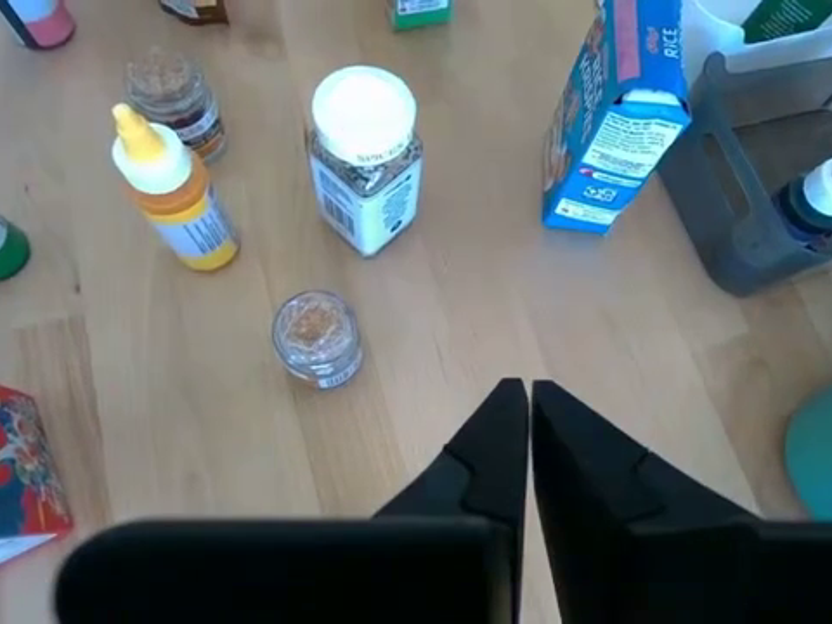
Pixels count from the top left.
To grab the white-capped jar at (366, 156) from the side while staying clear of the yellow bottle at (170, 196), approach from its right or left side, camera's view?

right

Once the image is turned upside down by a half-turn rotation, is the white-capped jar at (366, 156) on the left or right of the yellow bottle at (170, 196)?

left

